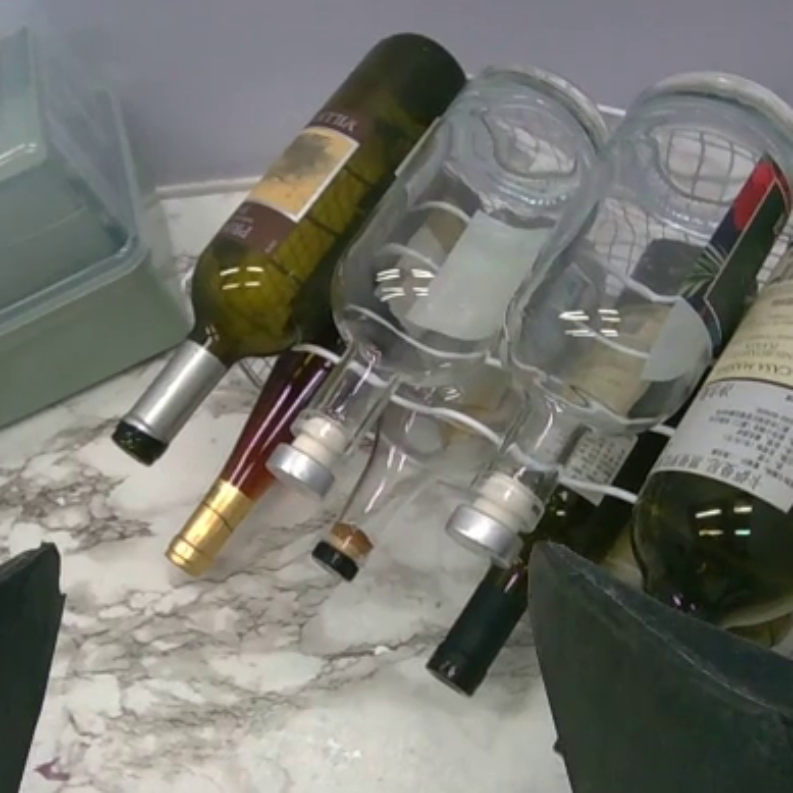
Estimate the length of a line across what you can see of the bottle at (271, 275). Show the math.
Actual size ≈ 29.0 cm
Opposite edges: (128, 453), (449, 55)
Apparent size = √((449 - 128)² + (453 - 55)²) = 511 px
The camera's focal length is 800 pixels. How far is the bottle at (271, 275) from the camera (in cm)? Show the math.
Depth = focal length × actual size / apparent size = 800 × 29.0 / 511 = 45.4 cm
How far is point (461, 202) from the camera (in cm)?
40.7
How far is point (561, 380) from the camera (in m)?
0.352
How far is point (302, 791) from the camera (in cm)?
46.6
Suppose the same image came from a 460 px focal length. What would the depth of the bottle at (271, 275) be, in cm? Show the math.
Depth = focal length × actual size / apparent size = 460 × 29.0 / 511 = 26.1 cm
